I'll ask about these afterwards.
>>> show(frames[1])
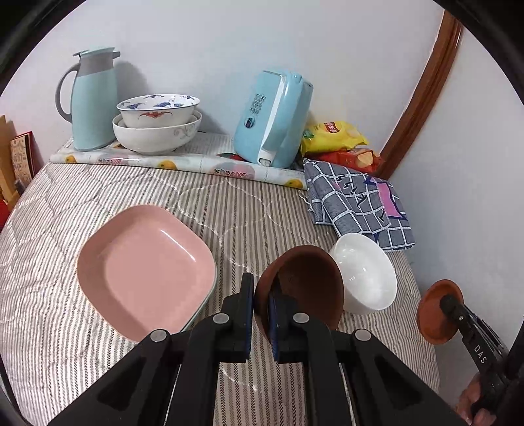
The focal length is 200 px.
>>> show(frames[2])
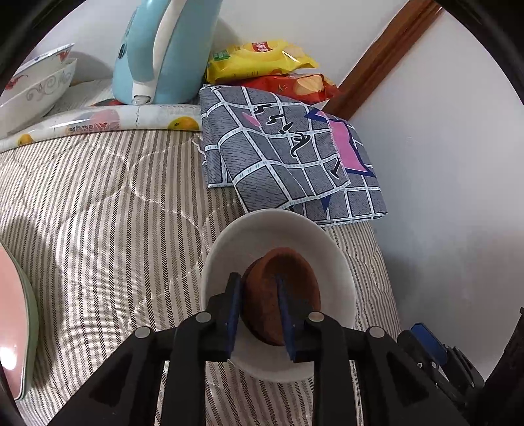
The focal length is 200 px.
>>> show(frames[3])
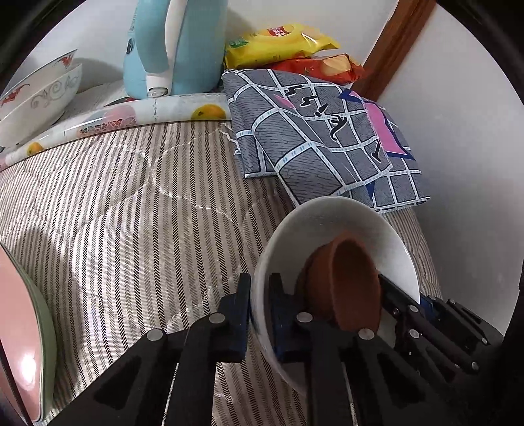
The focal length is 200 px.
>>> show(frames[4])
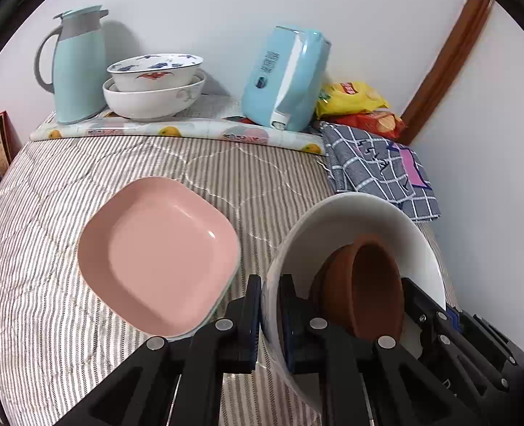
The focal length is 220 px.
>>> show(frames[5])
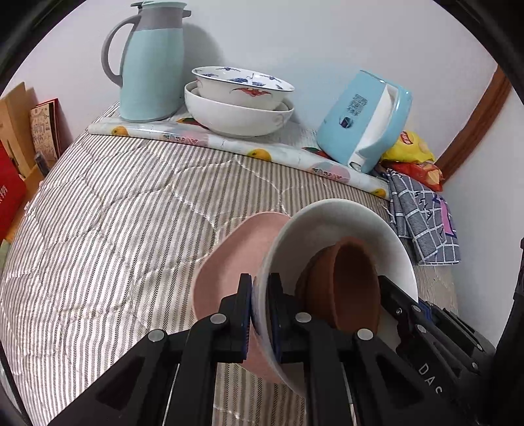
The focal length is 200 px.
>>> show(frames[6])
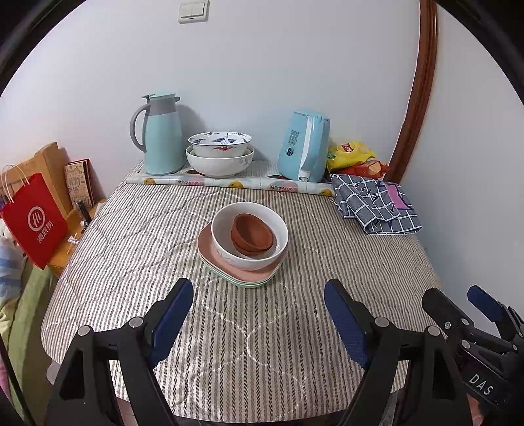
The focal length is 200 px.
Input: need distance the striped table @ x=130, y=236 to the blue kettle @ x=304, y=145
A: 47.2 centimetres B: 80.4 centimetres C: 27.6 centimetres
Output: A
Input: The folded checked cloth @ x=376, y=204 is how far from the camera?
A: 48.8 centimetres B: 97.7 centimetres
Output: A
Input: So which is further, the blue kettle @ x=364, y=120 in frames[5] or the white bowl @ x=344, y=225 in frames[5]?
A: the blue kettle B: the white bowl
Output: A
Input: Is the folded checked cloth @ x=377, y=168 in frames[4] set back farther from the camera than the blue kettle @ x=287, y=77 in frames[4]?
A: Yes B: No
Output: A
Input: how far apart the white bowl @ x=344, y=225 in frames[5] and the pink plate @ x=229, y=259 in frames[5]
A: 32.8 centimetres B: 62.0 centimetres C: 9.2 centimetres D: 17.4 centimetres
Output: C
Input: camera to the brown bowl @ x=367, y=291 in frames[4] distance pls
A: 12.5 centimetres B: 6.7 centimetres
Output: A
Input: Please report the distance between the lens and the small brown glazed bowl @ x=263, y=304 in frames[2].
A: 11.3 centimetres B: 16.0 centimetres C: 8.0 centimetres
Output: A
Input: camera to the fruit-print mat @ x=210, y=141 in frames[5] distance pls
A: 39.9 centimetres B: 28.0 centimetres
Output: B
